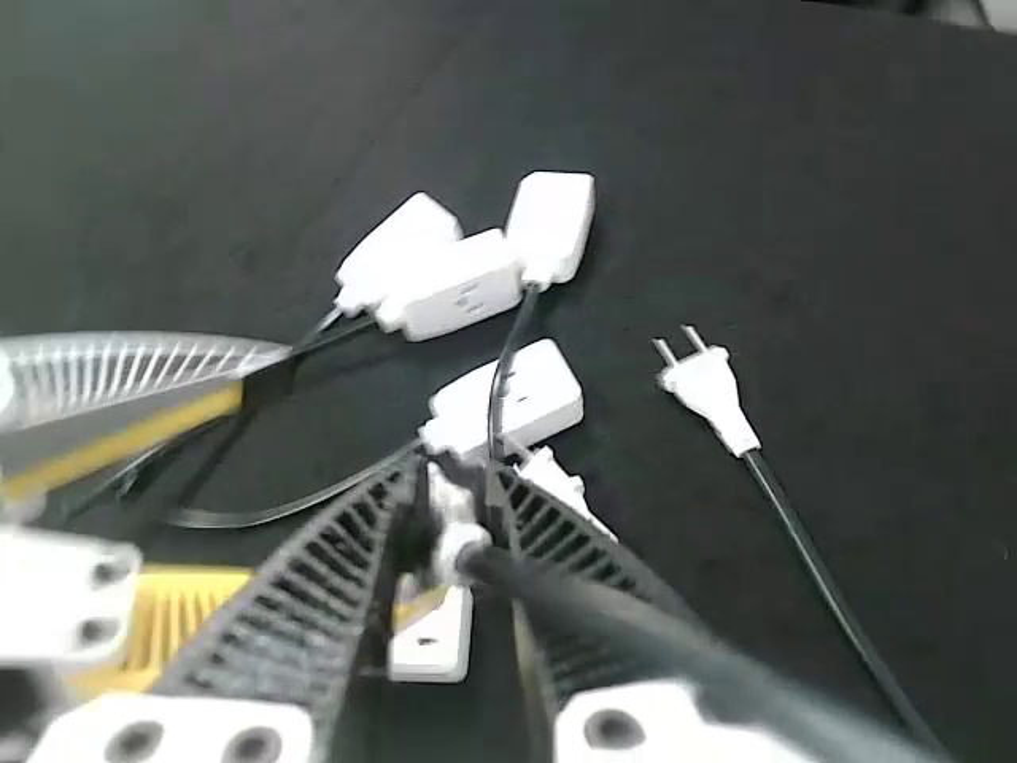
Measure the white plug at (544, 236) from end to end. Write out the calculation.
Real size ≈ 4.9 cm
Opposite edges: (534, 283), (560, 172)
Apparent size = √((560 - 534)² + (283 - 172)²) = 114 px
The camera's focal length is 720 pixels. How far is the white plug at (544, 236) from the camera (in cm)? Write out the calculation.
Depth = focal length × real size / apparent size = 720 × 4.9 / 114 = 30.9 cm
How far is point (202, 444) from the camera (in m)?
0.29
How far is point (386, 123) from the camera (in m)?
0.38
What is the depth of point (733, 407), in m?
0.25
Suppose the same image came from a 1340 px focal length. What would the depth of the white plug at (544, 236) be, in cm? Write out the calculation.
Depth = focal length × real size / apparent size = 1340 × 4.9 / 114 = 57.6 cm
